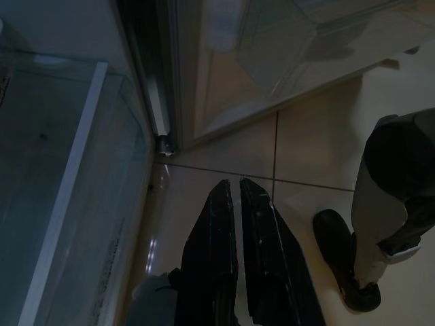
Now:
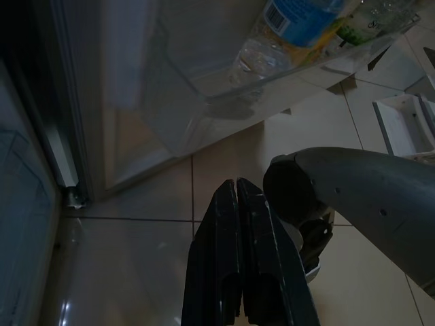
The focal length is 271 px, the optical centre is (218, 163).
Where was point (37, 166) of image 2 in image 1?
[137, 112]
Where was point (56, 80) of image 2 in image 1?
[161, 21]
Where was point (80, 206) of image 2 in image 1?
[170, 153]
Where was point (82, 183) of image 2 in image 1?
[173, 131]
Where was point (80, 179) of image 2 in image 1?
[172, 128]
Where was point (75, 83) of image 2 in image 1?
[179, 24]
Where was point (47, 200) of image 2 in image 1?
[144, 145]
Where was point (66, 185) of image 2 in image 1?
[159, 133]
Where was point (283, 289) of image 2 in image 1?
on the gripper
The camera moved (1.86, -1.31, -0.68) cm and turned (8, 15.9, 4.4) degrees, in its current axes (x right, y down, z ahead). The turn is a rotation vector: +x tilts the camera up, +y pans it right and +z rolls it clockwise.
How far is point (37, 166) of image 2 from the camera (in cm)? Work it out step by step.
Same point in image 1: (137, 112)
Lens distortion: small
Corrected for the turn = (137, 112) rotated by (-8, -15.9, -4.4) degrees = (44, 157)
Parallax in y = 157 − 166 = -9 px, too small to triangulate
Estimated depth ≈ 36.8 cm
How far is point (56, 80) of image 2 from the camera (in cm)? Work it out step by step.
Same point in image 1: (161, 21)
Lens distortion: small
Corrected for the turn = (161, 21) rotated by (-8, -15.9, -4.4) degrees = (72, 62)
Parallax in y = 62 − 80 = -18 px
Pixels from centre = 62 − 163 = -101 px
Depth = (focal length × move down − pixels from centre × move ahead) ÷ parallax = (271 × (-1.31) − (-101) × (-0.68)) ÷ (-18) = (-355.01 − 68.68) ÷ (-18) = -423.69 ÷ (-18) = 23.5 cm
